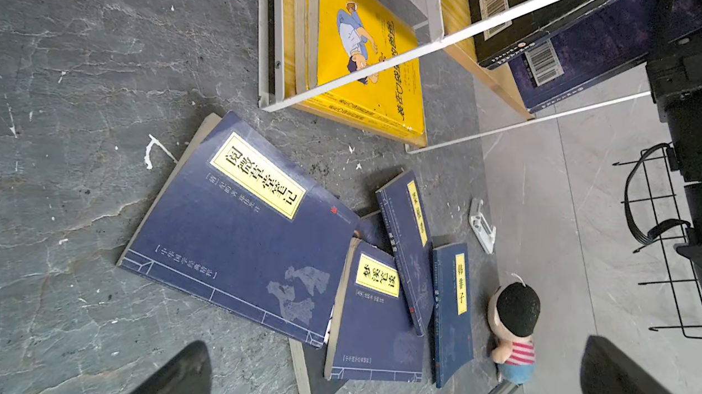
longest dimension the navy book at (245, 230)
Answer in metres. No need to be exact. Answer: 0.18 metres
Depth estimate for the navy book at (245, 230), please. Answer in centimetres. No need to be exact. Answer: 32 centimetres
